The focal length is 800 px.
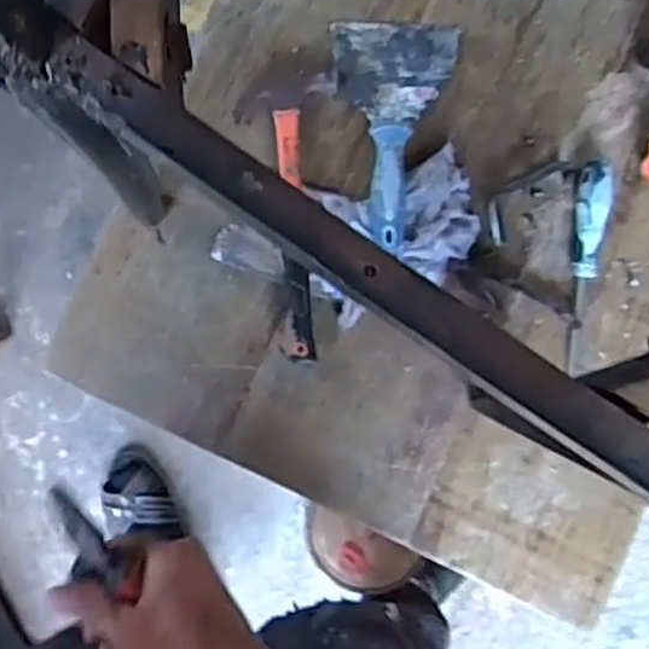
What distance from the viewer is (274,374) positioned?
29.35 inches

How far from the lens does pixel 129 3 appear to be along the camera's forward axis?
33.2 cm

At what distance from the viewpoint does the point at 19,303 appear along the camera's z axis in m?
1.210

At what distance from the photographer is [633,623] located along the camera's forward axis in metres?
1.363

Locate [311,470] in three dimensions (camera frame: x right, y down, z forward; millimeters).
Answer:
(-14, 133, 754)

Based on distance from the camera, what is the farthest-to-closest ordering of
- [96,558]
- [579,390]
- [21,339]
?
[21,339] → [96,558] → [579,390]

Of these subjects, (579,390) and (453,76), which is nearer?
(579,390)

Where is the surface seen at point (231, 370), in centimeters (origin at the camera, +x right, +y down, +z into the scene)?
(-8.7, 4.2, 74.5)

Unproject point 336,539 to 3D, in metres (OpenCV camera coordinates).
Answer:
(0.013, 0.267, 1.040)

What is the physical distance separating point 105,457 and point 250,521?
0.785 ft

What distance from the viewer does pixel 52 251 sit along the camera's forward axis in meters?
1.205

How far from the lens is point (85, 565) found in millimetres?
495

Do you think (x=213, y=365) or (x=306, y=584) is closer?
(x=213, y=365)

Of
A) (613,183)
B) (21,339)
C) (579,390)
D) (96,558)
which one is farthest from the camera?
(21,339)

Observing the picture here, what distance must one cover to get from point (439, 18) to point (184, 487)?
0.782m

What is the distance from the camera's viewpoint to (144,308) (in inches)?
29.16

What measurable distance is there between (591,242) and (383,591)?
20.95 inches

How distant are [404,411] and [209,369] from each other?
182mm

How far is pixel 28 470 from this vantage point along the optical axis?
1213 mm

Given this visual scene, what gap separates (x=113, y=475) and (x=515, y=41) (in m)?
0.834

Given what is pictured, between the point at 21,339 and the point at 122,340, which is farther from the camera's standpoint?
the point at 21,339

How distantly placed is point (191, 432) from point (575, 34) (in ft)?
1.731

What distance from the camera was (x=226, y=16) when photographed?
0.749 meters
